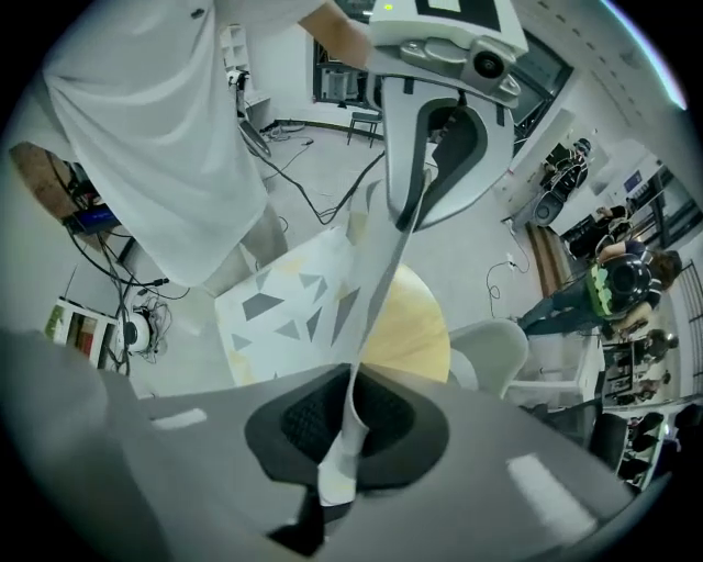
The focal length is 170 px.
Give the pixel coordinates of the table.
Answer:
[411, 328]

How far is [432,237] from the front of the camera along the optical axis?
63.30 inches

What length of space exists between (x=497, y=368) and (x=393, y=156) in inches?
29.90

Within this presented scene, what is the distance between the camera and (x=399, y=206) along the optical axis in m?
0.099

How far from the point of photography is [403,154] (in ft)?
0.271

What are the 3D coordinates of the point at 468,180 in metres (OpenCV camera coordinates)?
(0.075, -0.065, 0.085)

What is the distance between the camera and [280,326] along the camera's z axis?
1.344 ft

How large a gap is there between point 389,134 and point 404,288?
0.458 metres

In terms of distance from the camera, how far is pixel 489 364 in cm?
49.6

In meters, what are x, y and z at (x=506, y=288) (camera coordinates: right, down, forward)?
(1.730, 0.077, 1.473)

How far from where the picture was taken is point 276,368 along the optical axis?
0.368m

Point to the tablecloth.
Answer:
(287, 302)

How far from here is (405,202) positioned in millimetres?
97

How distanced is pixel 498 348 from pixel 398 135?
0.704 meters

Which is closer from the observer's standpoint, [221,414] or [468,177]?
[221,414]

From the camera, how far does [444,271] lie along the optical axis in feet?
4.923

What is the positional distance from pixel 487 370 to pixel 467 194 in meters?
0.740
